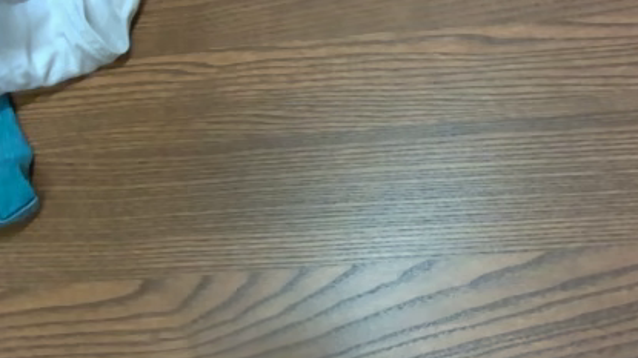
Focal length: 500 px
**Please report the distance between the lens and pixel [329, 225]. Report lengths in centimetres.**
About 31.9 cm

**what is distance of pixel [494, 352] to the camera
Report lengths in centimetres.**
About 29.4 cm

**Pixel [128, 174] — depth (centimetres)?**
About 33.0 cm

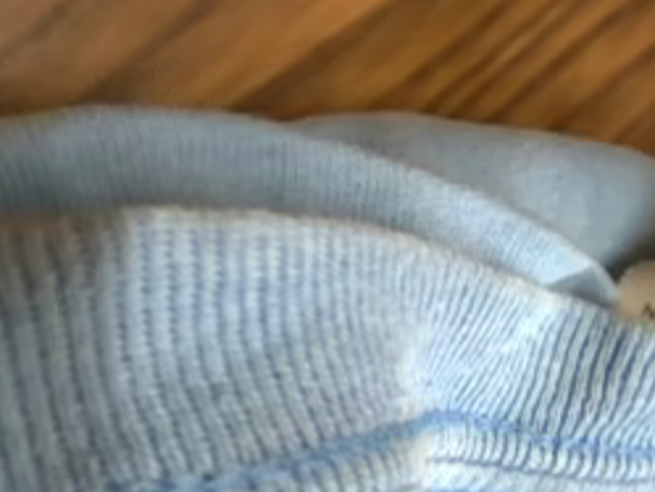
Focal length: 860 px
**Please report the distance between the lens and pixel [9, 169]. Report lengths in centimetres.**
About 6.9 cm

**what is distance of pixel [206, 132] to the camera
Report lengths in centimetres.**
About 7.9 cm

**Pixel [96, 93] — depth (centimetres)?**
About 7.6 cm

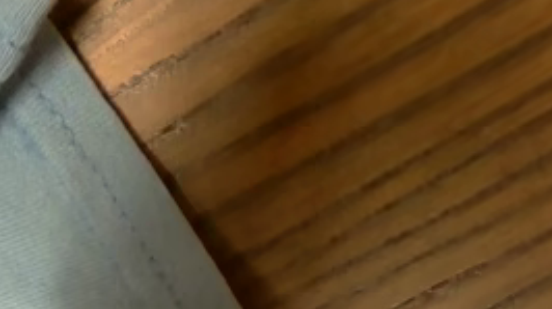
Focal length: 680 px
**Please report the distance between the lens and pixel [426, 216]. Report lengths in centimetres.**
About 12.1 cm

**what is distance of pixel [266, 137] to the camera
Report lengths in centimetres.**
About 11.7 cm

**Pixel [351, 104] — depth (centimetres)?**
About 11.6 cm

